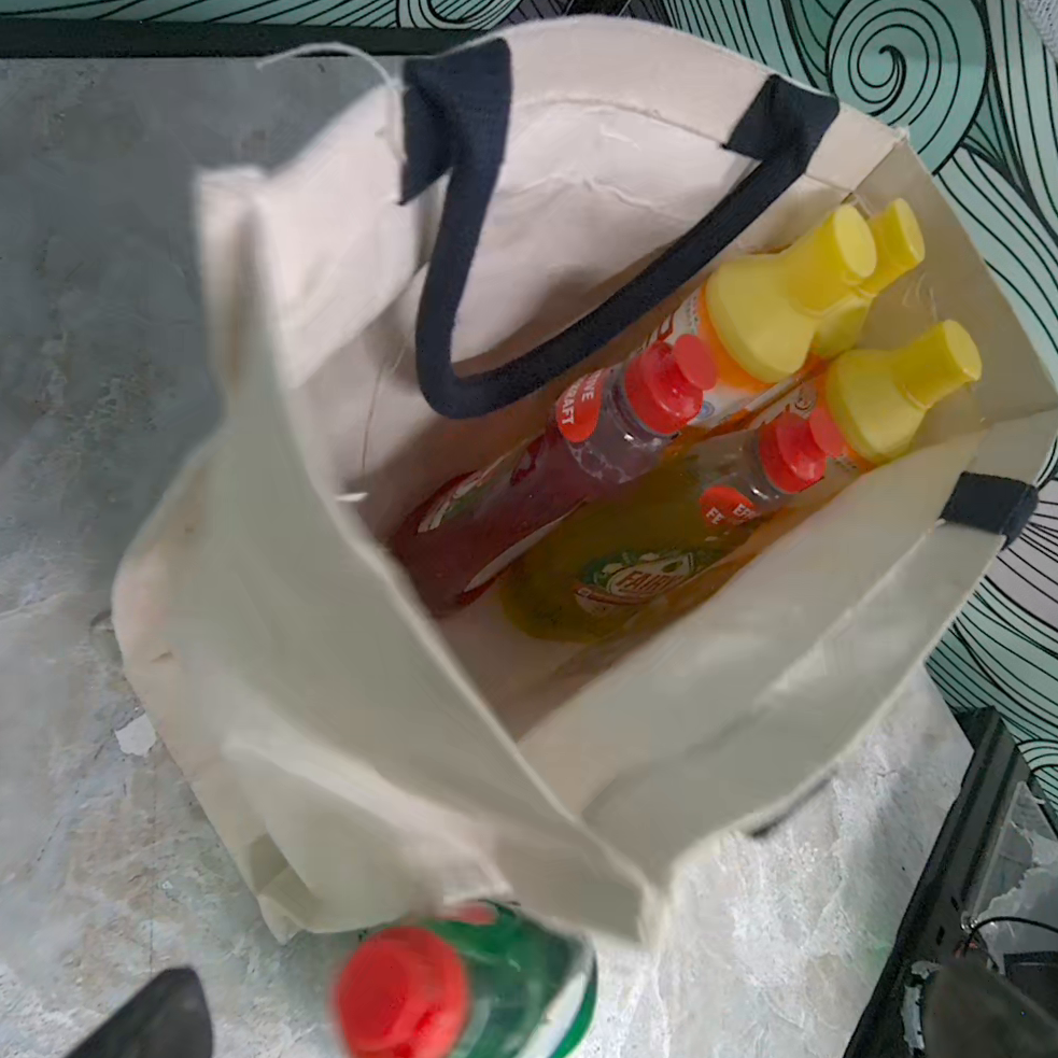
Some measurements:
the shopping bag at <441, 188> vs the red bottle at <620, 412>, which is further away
the red bottle

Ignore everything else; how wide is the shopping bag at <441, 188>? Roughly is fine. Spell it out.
seventeen centimetres

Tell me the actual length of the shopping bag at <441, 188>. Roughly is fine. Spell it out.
forty-one centimetres

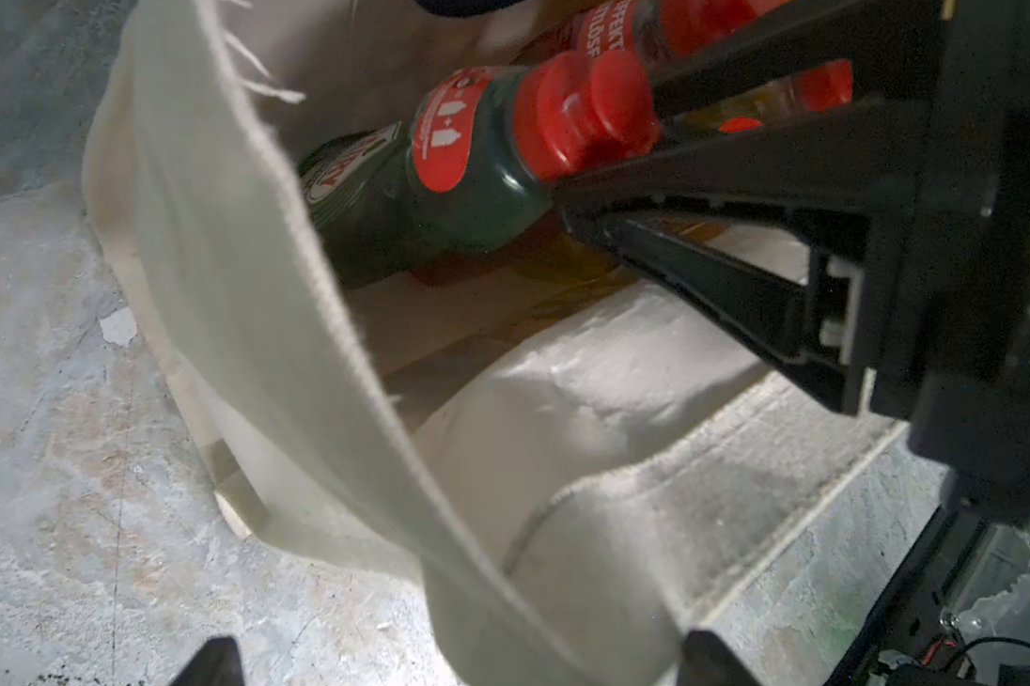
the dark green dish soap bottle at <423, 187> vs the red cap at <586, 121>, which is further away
the dark green dish soap bottle

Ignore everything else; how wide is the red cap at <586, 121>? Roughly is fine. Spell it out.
four centimetres

